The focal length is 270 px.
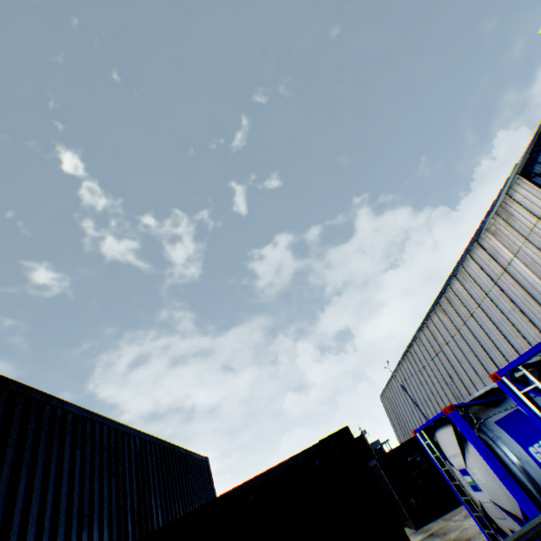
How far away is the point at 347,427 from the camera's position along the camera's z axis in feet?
6.63

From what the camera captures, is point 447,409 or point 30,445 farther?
point 447,409

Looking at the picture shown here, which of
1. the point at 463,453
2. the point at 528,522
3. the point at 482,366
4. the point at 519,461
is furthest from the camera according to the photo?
the point at 482,366

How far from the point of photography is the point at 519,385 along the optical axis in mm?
4434

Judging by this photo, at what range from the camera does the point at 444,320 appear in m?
27.3

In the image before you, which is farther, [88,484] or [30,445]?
[88,484]

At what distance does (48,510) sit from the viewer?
4.19m

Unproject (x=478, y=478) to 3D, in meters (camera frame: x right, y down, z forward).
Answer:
(4.93, 4.93, 6.43)

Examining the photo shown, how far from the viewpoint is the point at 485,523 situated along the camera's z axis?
718 cm

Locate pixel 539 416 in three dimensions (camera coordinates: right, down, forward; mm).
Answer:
(4207, 2278, 4227)

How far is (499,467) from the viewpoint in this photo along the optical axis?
576cm

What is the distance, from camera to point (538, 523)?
149 cm

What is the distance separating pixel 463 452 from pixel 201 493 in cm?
907

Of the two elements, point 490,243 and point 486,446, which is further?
point 490,243

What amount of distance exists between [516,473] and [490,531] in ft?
8.20

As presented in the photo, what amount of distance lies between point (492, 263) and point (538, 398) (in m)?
17.1

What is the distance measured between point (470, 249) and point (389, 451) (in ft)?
56.8

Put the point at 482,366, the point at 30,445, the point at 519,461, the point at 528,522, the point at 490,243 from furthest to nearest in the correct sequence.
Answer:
the point at 482,366
the point at 490,243
the point at 519,461
the point at 30,445
the point at 528,522

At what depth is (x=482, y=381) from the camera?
23.8 m

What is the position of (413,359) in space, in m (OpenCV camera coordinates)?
(18.80, 11.70, 35.50)

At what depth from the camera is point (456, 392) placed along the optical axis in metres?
27.8

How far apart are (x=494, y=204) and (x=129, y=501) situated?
1205 inches

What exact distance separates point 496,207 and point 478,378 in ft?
49.2
